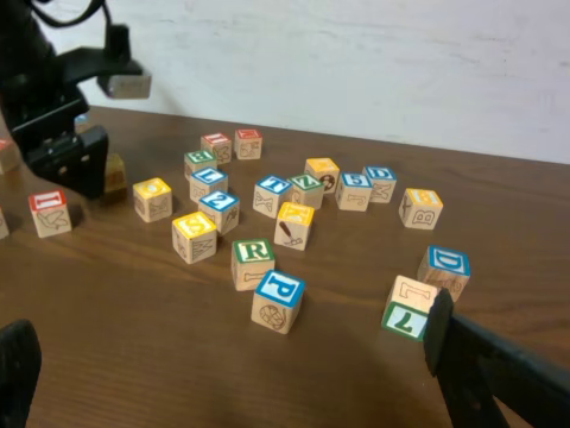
> How far do the arm's fingertips sit from the cube near 278,291, in inches?
Approx. 7.4 in
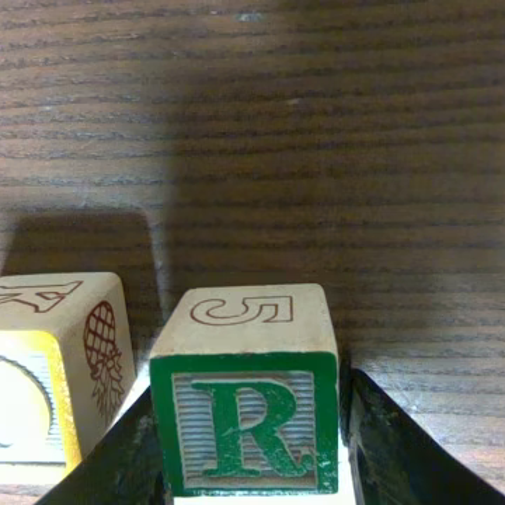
> How far do the arm's fingertips sit from the cube near 244,349, in inches?
Approx. 1.2 in
